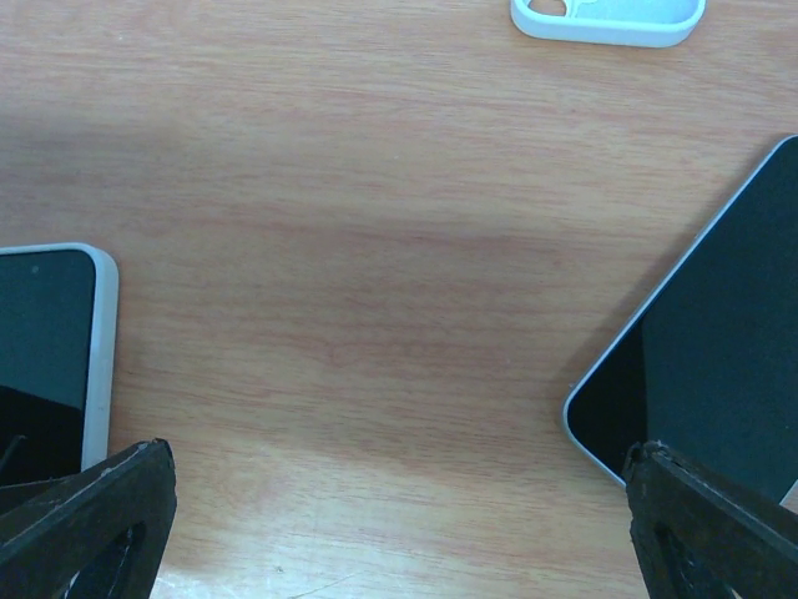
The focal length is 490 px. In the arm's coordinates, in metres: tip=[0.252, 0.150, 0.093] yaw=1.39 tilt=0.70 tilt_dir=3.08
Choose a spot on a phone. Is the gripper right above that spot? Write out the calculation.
Phone: pixel (696, 377)
Where the gripper would land: (422, 445)
Gap right in the image: about 0.093 m
Gap up in the image: about 0.023 m
Image right, in the arm's axes = (cos(yaw), sin(yaw)) = (cos(1.39), sin(1.39)) = (0.180, 0.984)
Image up, in the arm's axes = (-sin(yaw), cos(yaw)) = (-0.984, 0.180)
Move = gap right * image right + gap up * image up = 0.093 * (0.180, 0.984) + 0.023 * (-0.984, 0.180) = (-0.006, 0.096) m
Goal = tip + move = (0.252, 0.150) + (-0.006, 0.096) = (0.246, 0.246) m
Length of the move = sqrt((-0.006)^2 + 0.096^2) = 0.096 m
Lined up (within 0.02 m)? 0.096 >= 0.02, so no
